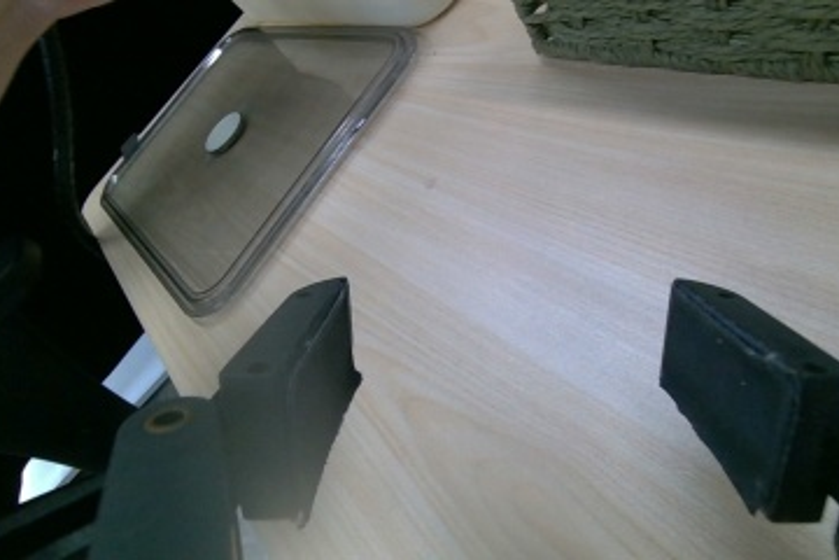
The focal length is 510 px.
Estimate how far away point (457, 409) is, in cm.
16.7
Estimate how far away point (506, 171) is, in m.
0.208
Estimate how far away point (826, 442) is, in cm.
6.5
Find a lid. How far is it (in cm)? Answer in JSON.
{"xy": [224, 169], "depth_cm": 34.3}
